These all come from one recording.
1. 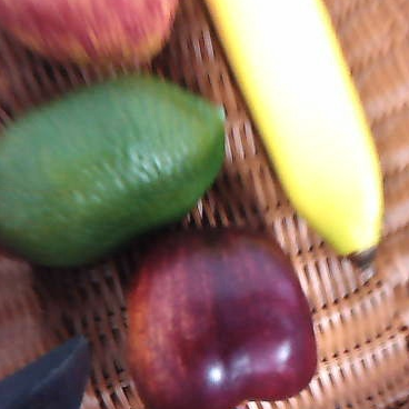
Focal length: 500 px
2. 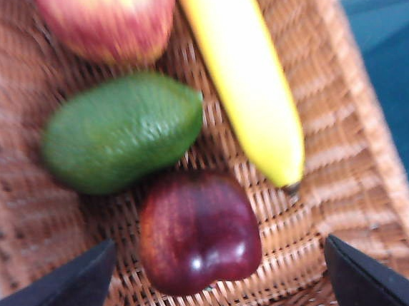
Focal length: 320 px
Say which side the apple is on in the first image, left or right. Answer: Left
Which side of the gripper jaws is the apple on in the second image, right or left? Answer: Left
